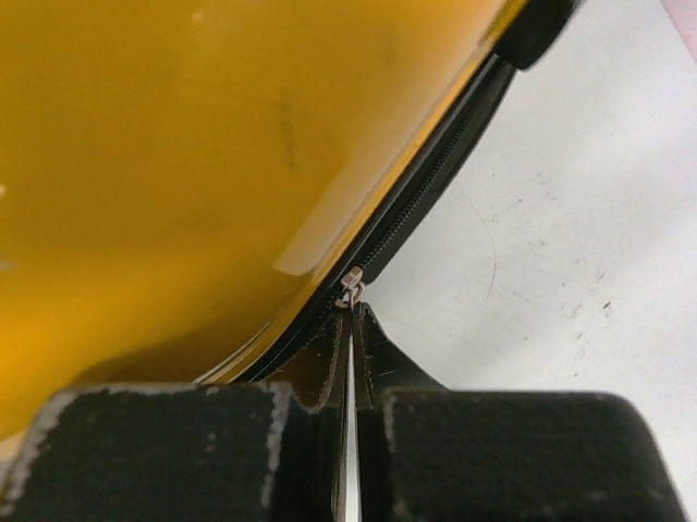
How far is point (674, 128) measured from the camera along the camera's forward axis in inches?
15.03

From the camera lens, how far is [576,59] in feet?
1.184

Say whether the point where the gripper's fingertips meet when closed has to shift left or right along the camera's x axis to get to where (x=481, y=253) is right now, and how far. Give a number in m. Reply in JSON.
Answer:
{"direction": "right", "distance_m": 0.096}

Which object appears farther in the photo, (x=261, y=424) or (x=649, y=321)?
(x=649, y=321)

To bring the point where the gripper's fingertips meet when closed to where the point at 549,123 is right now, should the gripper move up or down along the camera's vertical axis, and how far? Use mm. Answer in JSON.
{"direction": "up", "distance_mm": 129}

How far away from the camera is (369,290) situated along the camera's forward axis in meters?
0.277

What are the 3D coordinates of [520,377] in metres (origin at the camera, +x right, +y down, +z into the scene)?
(0.120, 0.080, 0.296)

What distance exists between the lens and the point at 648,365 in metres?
0.330

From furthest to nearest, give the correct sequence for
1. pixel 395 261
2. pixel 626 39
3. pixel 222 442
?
pixel 626 39 > pixel 395 261 > pixel 222 442

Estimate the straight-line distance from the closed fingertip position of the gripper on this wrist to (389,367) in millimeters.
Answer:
60

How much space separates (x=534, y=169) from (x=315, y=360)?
0.294 meters

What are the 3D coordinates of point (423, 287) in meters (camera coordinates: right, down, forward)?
(0.050, 0.017, 0.288)

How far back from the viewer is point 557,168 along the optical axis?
1.101 ft

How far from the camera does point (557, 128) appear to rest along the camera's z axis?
0.342 metres

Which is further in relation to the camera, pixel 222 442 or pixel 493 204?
pixel 493 204

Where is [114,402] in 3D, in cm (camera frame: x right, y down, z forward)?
(-1.9, 1.2, 3.5)

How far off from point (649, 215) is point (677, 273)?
0.054m

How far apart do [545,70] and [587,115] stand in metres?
0.052

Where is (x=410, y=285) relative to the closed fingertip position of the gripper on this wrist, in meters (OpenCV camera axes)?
(0.042, -0.002, 0.136)

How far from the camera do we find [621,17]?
15.14 inches

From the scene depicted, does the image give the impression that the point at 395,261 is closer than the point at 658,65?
Yes

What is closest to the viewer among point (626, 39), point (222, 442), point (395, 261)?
point (222, 442)

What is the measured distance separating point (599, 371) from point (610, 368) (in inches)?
0.44

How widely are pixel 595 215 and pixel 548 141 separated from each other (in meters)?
0.070

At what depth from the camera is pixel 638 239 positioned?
347 millimetres

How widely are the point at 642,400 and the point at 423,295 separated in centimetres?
19.8

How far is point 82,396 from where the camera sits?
0.035 m
